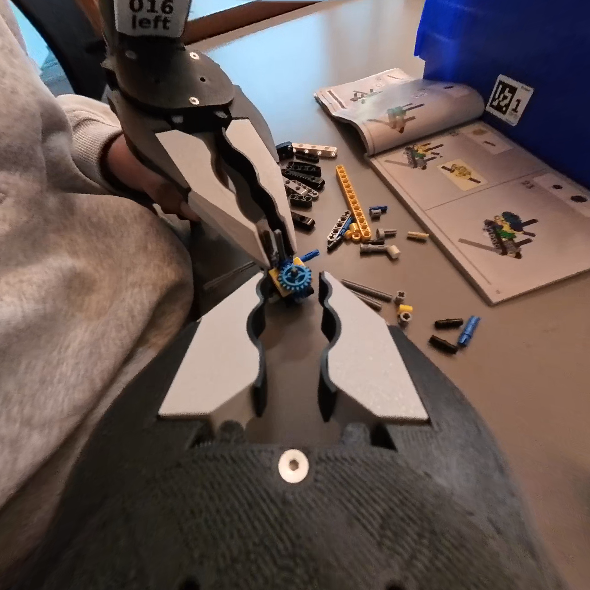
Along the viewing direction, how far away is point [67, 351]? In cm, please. 14.2 centimeters
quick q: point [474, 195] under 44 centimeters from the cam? yes
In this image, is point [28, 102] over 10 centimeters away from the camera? yes
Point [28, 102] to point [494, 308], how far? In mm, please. 322 millimeters
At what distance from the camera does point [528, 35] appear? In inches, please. 7.8 inches
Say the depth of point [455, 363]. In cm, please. 15.5 centimeters
